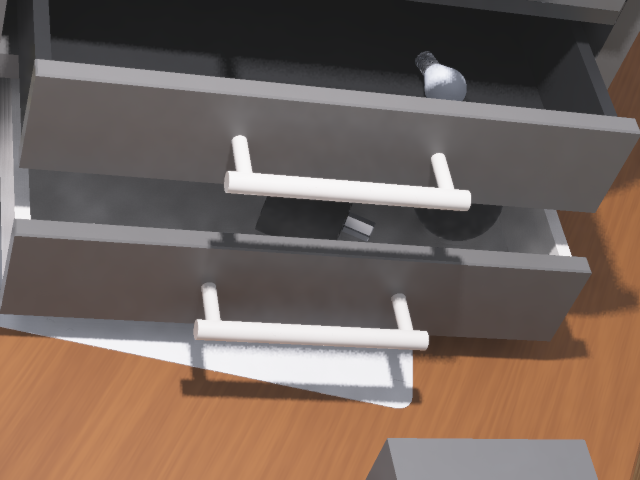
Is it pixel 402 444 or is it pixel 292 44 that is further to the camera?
pixel 292 44

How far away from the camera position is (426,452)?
78.5cm

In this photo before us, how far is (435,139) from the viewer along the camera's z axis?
802mm

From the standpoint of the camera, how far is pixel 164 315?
83.8 cm

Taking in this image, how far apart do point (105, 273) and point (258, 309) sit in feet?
0.304

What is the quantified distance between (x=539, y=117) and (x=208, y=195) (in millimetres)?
217

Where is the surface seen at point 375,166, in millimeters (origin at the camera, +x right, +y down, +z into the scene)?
(30, -39, 811)

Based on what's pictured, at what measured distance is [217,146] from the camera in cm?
78.2

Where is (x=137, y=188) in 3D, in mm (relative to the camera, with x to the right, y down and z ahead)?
(-109, -31, 904)

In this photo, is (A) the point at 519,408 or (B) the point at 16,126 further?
(A) the point at 519,408

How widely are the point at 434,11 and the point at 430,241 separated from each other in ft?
0.476

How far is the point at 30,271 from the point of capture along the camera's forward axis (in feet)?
2.603

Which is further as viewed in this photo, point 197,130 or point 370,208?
point 370,208

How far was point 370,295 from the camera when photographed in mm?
852

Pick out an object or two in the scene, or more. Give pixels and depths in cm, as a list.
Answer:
- bulb (440, 79): 87.5 cm

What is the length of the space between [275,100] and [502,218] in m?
0.253

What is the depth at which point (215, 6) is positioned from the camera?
899 millimetres

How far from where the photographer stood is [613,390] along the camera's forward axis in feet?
3.045
